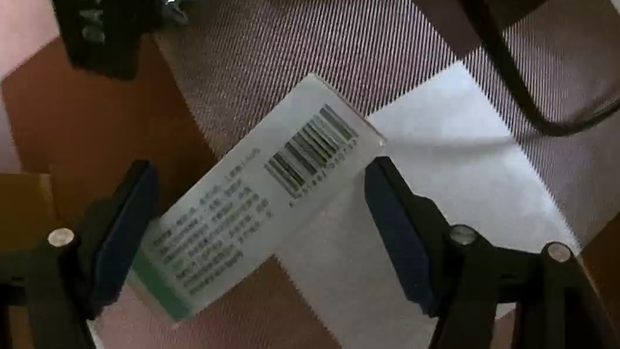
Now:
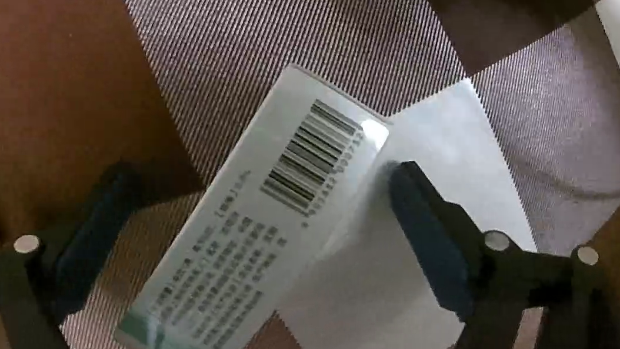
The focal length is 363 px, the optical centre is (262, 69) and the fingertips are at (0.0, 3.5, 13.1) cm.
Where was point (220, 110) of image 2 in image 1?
[240, 118]
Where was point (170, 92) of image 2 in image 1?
[198, 107]
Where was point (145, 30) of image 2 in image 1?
[176, 62]
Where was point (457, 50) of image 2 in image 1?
[445, 37]
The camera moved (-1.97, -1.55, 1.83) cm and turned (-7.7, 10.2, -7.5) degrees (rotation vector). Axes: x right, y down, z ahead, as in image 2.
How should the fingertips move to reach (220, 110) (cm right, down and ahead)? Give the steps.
In image 1: (240, 118)
Lens distortion: small
Corrected for the turn = (240, 118) rotated by (7.7, -10.2, 7.5) degrees = (171, 62)
Shift in x = 171 - 220 = -49 px
Pixels from centre = 171 - 262 = -91 px
Depth = (focal length * move right - pixels from centre * move ahead) / shift = (363 * (-1.97) - (-91) * 1.83) / (-49) = (-715.11 - (-166.53)) / (-49) = -548.58 / (-49) = 11.2 cm
Right of the camera = (x - centre x) * depth / focal length = (220 - 262) * 11.2 / 363 = -1.3 cm
Down from the camera = (y - centre y) * depth / focal length = (110 - 69) * 11.2 / 363 = 1.3 cm
From the fingertips = (right, down, depth) - fingertips = (-1.3, 1.3, 11.2) - (0.0, 3.5, 13.1) = (-1.3, -2.2, -1.9) cm
Between the fingers? no
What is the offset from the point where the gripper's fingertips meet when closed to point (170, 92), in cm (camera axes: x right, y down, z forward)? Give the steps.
In image 1: (198, 107)
Lens distortion: small
Corrected for the turn = (198, 107) rotated by (7.7, -10.2, 7.5) degrees = (127, 45)
Shift in y = 45 - 92 = -47 px
Pixels from centre = 45 - 69 = -24 px
Depth = (focal length * move down - pixels from centre * move ahead) / shift = (363 * (-1.55) - (-24) * 1.83) / (-47) = (-562.65 - (-43.92)) / (-47) = -518.73 / (-47) = 11.0 cm
Right of the camera = (x - centre x) * depth / focal length = (170 - 262) * 11.0 / 363 = -2.8 cm
Down from the camera = (y - centre y) * depth / focal length = (92 - 69) * 11.0 / 363 = 0.7 cm
From the fingertips = (right, down, depth) - fingertips = (-2.8, 0.7, 11.0) - (0.0, 3.5, 13.1) = (-2.8, -2.8, -2.1) cm
Between the fingers? no
